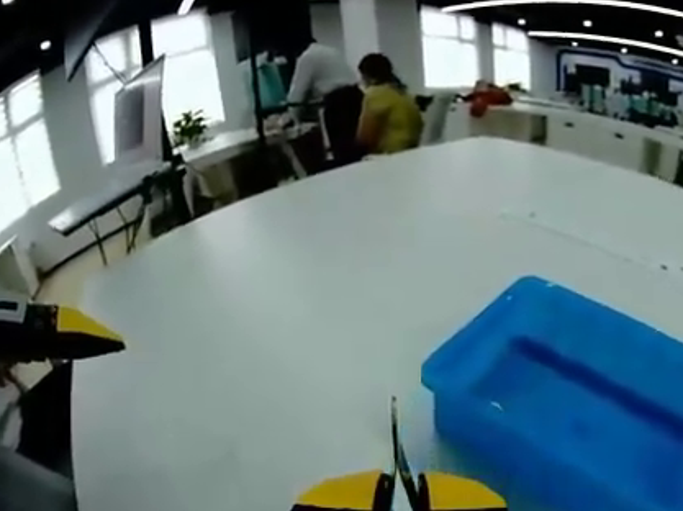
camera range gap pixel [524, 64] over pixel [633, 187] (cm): 435.3
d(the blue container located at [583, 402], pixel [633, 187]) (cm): 63.1
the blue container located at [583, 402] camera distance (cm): 16.5
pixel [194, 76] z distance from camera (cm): 368.3
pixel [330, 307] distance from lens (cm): 31.1
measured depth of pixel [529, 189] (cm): 53.2
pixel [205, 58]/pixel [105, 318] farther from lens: pixel [205, 58]
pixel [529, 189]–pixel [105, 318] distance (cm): 68.1
